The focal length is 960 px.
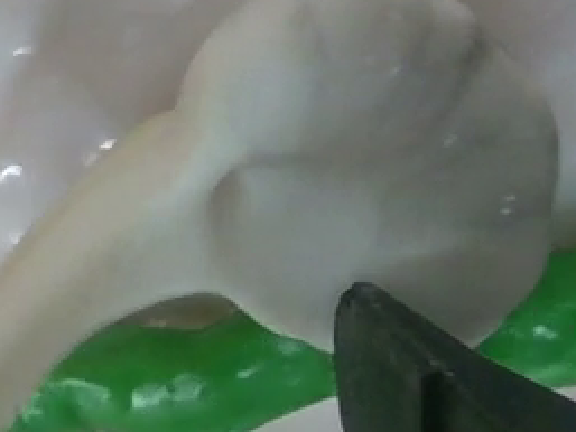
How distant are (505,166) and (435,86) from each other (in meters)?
0.018

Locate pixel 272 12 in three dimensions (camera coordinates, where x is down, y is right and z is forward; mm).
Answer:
(-28, -2, 130)

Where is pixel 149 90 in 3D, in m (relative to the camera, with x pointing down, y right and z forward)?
(-0.020, -0.022, 0.149)

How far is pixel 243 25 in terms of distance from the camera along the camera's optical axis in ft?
0.439

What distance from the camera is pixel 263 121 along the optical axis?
129mm

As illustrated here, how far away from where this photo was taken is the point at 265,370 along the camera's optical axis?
0.548 feet

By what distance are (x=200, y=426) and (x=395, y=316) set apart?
0.061m

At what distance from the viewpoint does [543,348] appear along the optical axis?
0.521ft

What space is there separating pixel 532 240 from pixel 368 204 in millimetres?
28

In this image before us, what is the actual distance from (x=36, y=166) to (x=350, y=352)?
0.200 feet

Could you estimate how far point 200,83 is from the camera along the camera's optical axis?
0.136 m

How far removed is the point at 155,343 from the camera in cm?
17.2

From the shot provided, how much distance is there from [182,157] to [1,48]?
0.038 m

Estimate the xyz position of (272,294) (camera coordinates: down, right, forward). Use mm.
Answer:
(11, -3, 143)

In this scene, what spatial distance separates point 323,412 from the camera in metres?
0.198

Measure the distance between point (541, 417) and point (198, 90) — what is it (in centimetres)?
6.7

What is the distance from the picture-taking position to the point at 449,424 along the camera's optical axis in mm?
96

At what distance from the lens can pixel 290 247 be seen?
13.9 centimetres
